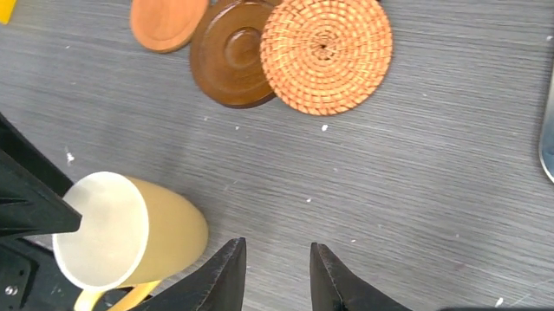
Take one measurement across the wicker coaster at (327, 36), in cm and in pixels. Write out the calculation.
Physical size ≈ 10.5 cm
Edges: (261, 57), (390, 57)
Size in the image = 390 - 261 = 129 px
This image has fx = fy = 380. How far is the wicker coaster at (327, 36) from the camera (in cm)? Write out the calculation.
Distance = focal length · physical size / size in the image = 380 · 10.5 / 129 = 30.9 cm
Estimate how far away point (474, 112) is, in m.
0.280
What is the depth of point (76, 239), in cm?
27.2
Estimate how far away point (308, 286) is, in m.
0.310
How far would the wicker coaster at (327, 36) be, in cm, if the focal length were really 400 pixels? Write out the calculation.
Distance = focal length · physical size / size in the image = 400 · 10.5 / 129 = 32.6 cm
